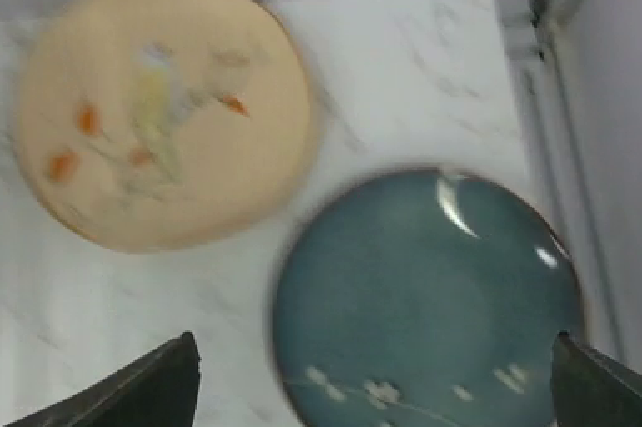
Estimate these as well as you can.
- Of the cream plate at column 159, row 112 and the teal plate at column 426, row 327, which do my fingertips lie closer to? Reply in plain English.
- It would be the teal plate.
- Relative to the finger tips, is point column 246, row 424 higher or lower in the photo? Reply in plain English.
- In the photo, point column 246, row 424 appears lower than the finger tips.
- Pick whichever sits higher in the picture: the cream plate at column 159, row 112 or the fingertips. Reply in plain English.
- In the picture, the cream plate at column 159, row 112 appears higher than the fingertips.
